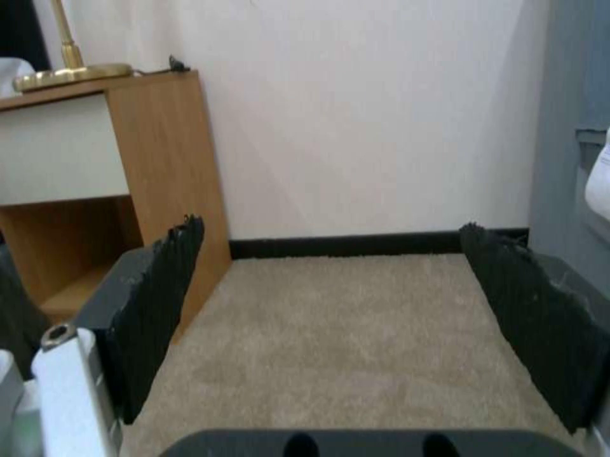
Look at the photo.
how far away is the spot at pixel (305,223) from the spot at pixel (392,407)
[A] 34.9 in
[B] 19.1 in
[B]
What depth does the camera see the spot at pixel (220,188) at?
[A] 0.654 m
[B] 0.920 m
[B]
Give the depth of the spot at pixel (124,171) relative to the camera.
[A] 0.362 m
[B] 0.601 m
[B]
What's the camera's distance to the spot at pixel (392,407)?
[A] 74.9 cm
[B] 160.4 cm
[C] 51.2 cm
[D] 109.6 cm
[C]
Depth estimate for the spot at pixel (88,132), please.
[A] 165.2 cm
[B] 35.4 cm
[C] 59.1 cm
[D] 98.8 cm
[C]
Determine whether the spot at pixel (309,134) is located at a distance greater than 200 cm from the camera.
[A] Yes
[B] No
[B]
